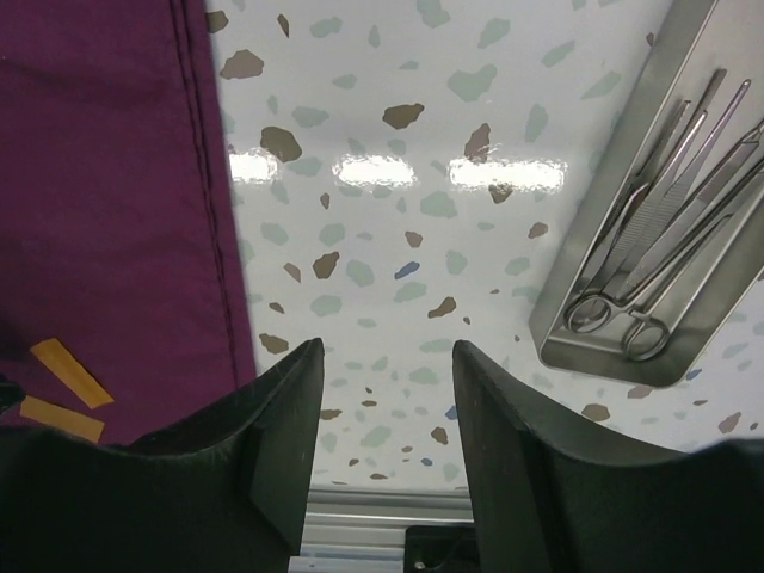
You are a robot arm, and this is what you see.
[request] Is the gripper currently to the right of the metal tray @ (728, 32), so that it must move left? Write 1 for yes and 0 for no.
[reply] 0
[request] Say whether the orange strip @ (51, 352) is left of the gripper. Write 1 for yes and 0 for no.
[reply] 1
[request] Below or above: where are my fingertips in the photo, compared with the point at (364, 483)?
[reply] above
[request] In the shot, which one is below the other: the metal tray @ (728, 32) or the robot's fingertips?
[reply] the robot's fingertips
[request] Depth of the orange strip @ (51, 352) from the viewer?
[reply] ~12.0 inches
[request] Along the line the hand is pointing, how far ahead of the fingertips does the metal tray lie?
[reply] ~5.1 inches
